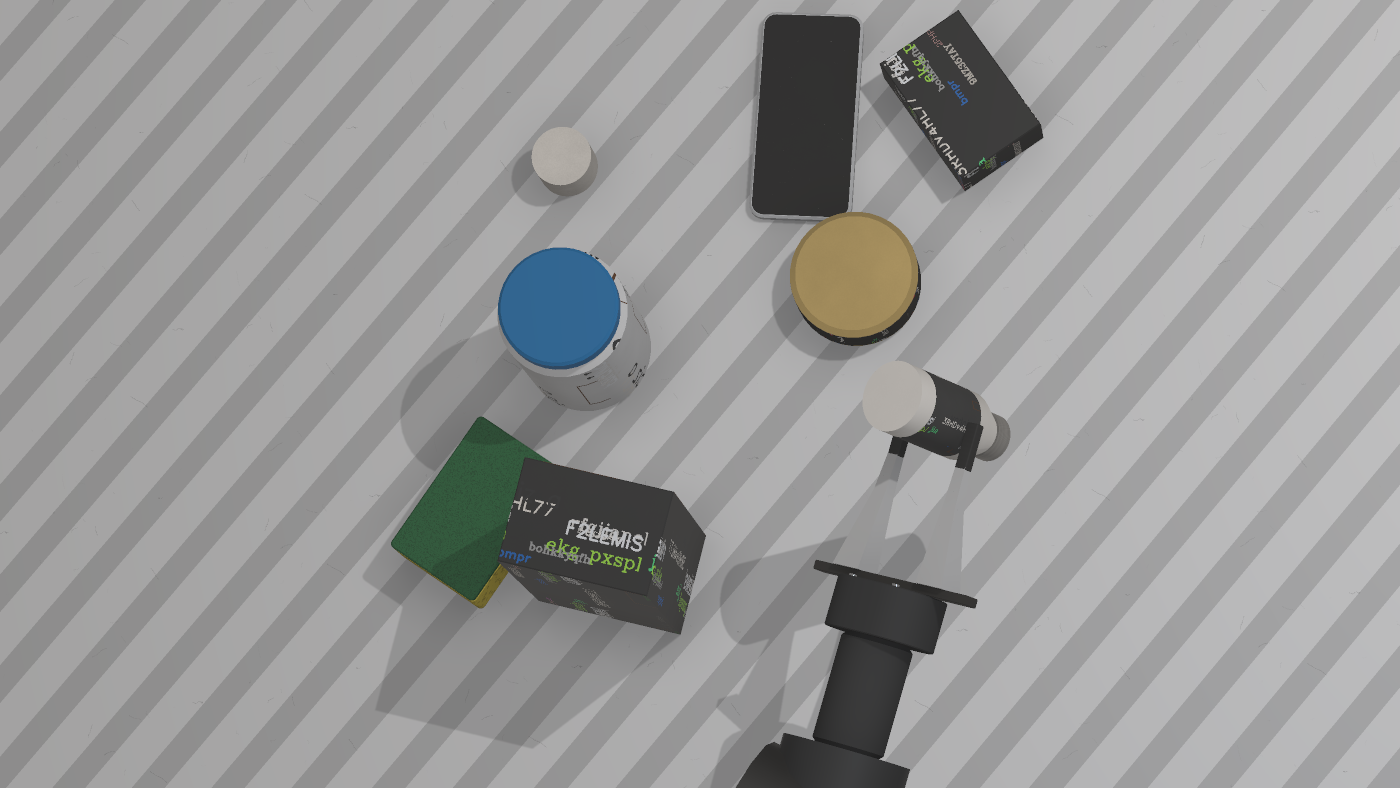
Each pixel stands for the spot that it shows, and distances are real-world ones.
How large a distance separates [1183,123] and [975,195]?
14.6cm

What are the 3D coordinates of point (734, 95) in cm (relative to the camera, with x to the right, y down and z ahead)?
(2.3, -20.1, 299.6)

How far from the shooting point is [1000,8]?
298.5 cm

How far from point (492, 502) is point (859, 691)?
0.33 meters

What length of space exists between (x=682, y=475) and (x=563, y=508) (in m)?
0.18

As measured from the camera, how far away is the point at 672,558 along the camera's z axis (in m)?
2.83

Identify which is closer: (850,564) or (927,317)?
(850,564)

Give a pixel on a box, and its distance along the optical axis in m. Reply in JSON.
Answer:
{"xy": [602, 545], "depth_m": 2.776}

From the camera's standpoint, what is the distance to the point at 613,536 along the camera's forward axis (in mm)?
2776

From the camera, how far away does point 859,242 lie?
2.93 meters

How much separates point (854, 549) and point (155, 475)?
0.52 meters

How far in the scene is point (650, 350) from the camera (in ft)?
9.71

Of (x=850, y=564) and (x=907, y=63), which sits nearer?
(x=850, y=564)

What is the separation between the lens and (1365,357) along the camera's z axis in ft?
9.54

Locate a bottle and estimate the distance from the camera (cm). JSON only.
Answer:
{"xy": [931, 411], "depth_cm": 270.0}

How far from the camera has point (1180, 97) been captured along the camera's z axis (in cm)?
295.8

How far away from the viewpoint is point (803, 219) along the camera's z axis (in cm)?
296.7

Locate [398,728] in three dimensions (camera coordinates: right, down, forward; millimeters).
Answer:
(-199, 221, 2939)
